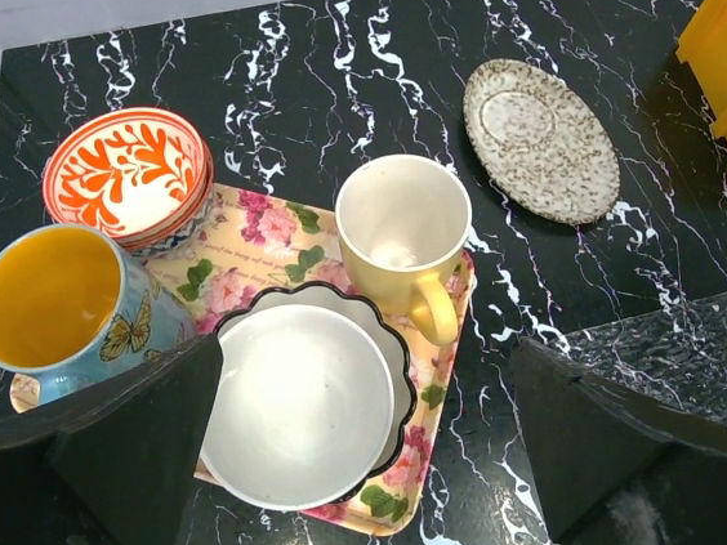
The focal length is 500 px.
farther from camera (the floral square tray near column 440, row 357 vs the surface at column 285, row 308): the floral square tray near column 440, row 357
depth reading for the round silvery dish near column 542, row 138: 438mm
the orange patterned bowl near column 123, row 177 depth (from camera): 401mm
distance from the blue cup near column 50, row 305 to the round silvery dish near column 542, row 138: 398mm
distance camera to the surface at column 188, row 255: 404mm
